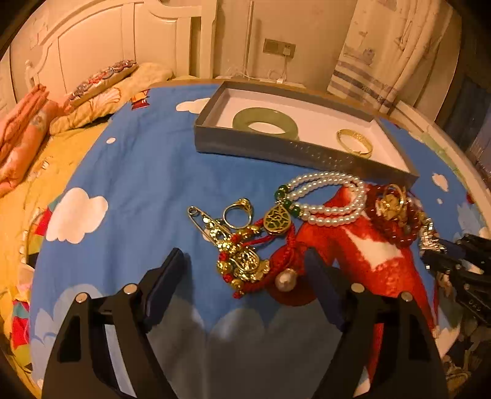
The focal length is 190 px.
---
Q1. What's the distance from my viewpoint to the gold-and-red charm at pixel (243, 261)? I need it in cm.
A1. about 11.7 cm

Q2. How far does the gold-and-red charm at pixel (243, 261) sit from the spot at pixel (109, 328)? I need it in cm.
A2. about 10.6 cm

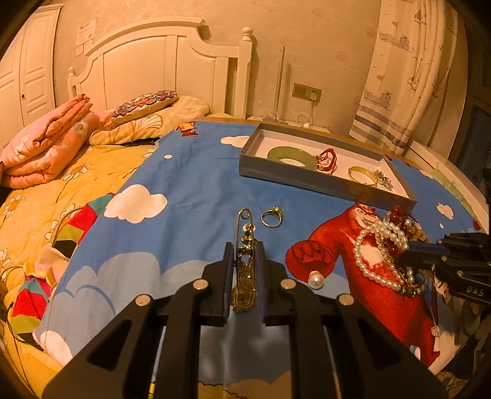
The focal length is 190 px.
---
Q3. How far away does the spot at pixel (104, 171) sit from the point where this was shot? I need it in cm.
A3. about 54.2 cm

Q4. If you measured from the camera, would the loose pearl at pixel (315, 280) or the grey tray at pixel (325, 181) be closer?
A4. the loose pearl

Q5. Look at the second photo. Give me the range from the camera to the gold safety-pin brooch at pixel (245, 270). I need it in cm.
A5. about 11.7 cm

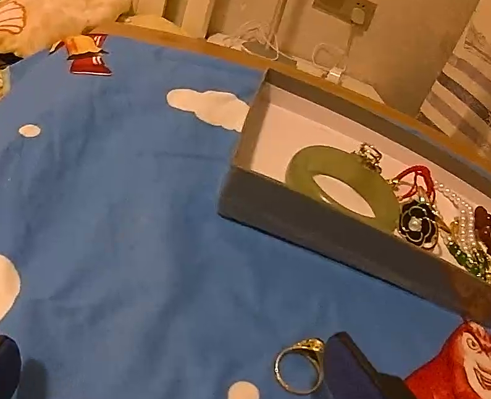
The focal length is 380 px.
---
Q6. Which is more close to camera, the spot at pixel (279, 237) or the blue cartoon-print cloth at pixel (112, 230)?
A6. the blue cartoon-print cloth at pixel (112, 230)

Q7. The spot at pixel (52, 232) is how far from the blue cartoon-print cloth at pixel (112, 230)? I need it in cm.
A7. about 2.8 cm

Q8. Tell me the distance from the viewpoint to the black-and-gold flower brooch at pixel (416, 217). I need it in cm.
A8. about 23.1 cm

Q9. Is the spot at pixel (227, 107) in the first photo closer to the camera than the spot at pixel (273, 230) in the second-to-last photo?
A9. no

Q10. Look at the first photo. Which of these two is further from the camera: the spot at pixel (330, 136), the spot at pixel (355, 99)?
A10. the spot at pixel (355, 99)

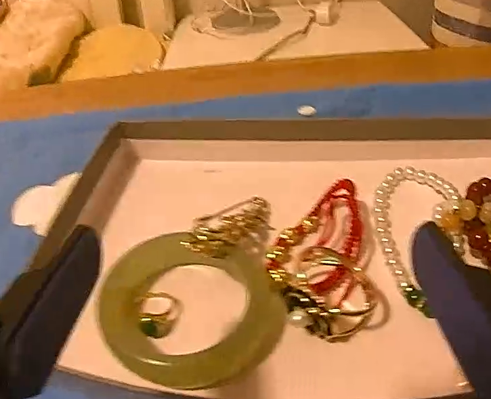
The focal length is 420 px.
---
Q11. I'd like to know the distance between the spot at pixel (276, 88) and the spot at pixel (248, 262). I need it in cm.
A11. about 19.2 cm

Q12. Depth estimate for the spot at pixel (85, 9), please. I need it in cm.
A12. about 90.0 cm

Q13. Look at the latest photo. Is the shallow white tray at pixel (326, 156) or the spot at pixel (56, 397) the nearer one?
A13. the spot at pixel (56, 397)

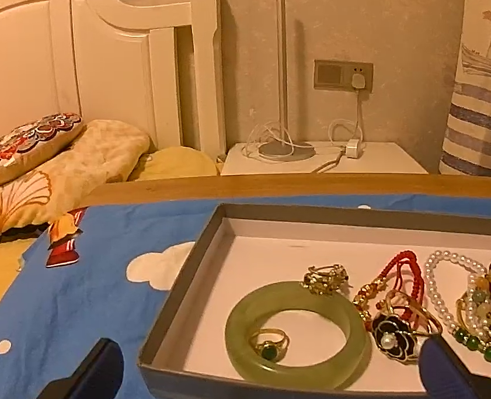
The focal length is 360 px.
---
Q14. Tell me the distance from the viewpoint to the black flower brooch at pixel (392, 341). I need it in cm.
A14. about 16.9 cm

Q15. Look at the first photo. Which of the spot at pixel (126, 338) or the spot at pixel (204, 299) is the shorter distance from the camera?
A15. the spot at pixel (126, 338)

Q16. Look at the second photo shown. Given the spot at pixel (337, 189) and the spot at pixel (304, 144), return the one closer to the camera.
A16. the spot at pixel (337, 189)

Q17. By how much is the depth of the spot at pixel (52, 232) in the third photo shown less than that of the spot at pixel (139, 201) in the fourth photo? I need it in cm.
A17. 9.8 cm

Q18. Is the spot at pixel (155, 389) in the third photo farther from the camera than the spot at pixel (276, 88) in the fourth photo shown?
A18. no

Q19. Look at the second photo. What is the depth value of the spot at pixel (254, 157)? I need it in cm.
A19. about 23.7 cm

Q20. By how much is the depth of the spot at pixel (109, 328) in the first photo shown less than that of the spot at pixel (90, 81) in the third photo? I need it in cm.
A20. 18.1 cm

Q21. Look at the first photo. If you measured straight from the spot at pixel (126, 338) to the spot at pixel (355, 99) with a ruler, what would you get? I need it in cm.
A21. about 98.4 cm

